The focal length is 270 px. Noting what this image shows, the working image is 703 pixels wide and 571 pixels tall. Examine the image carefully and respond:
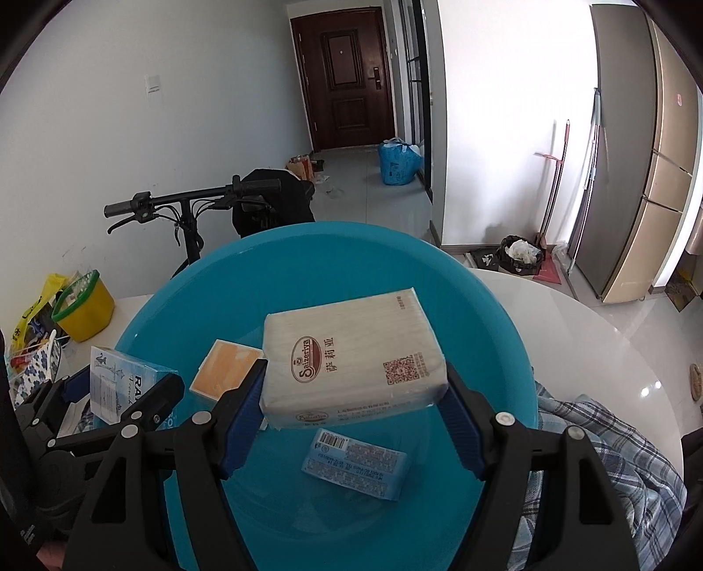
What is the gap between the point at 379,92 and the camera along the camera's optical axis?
9.645 feet

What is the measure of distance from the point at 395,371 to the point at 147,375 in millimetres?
145

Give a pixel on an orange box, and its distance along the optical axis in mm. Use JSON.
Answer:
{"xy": [226, 369], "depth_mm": 208}

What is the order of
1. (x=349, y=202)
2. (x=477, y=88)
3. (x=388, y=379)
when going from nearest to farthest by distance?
(x=388, y=379) < (x=477, y=88) < (x=349, y=202)

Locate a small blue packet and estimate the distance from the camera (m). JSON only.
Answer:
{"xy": [356, 468], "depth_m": 0.174}

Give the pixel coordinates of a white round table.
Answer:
[593,334]

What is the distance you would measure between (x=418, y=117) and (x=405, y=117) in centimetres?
44.7

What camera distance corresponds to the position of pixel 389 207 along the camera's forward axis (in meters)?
2.079

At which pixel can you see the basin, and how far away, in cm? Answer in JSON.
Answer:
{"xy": [185, 281], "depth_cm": 25.0}

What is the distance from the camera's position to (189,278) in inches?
9.93

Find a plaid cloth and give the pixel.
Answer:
[593,439]

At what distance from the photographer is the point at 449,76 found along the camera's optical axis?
0.851m

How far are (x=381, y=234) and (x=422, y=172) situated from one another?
2.410 meters

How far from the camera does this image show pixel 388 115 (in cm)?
318.2

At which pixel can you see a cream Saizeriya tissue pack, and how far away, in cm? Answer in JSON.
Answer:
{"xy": [352, 356], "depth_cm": 10.8}

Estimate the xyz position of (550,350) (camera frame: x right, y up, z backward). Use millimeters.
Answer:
(231, -66, -244)

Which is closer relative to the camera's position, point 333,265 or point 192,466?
point 192,466

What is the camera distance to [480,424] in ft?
0.230

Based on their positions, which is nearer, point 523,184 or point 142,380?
point 142,380

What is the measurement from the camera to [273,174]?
3.134ft

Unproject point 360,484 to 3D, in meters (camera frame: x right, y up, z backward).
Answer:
(0.008, -0.141, -0.164)

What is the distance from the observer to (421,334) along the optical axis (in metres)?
0.109

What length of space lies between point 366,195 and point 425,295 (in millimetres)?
2245
